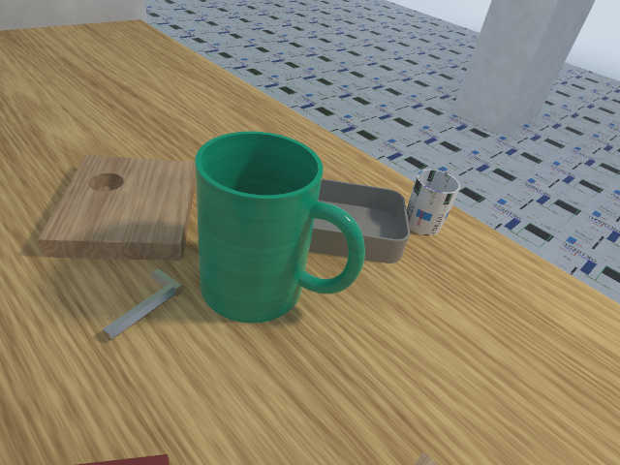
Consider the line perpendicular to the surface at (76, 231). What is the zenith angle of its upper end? approximately 0 deg
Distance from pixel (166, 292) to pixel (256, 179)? approximately 4 inches
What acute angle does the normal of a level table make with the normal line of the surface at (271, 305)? approximately 90 deg
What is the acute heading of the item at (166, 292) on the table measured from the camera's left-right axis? approximately 55 deg
